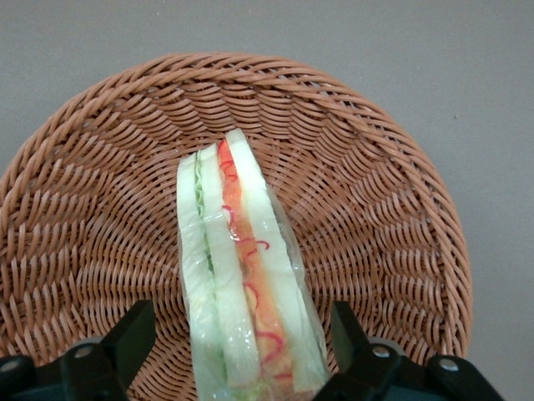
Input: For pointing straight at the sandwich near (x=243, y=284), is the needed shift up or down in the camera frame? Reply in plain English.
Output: Up, in the image.
